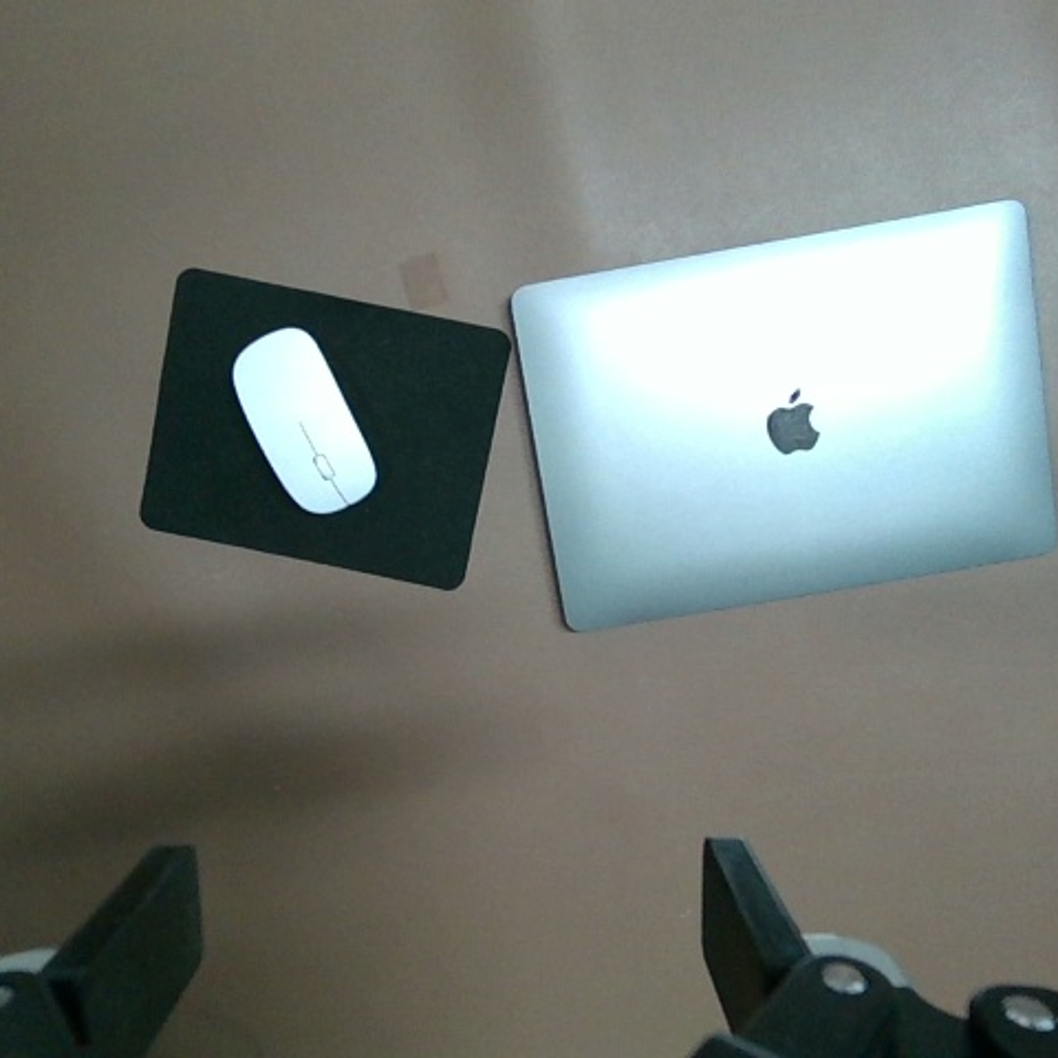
What does the laptop measure across?
Options: 0.130 metres | 0.210 metres

0.210 metres

The laptop — real length?
Options: 0.154 metres | 0.302 metres

0.302 metres

